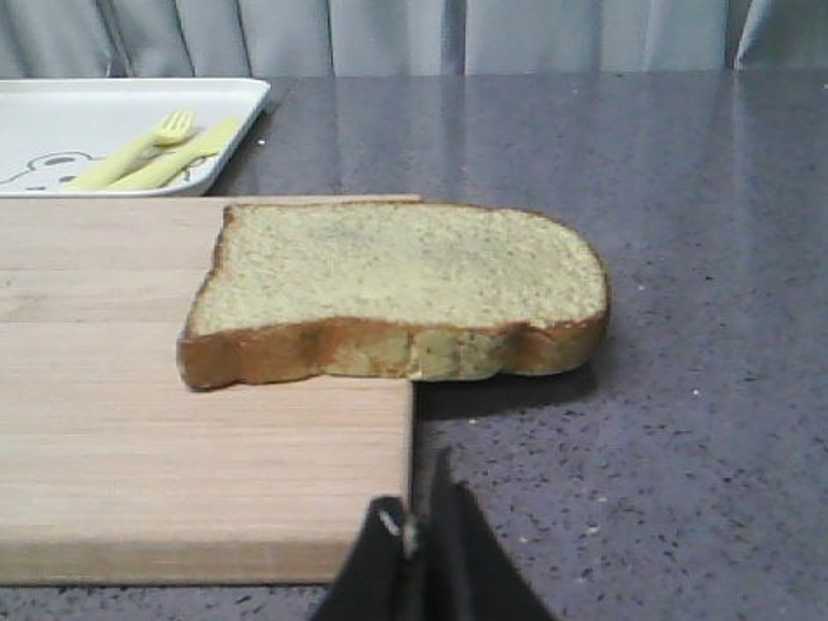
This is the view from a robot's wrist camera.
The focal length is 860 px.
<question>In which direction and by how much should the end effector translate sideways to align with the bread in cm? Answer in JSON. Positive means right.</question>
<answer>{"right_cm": -0.6}</answer>
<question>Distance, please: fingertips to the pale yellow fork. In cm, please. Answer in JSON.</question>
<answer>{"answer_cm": 43.7}</answer>
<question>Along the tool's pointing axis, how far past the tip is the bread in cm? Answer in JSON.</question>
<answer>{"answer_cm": 17.1}</answer>
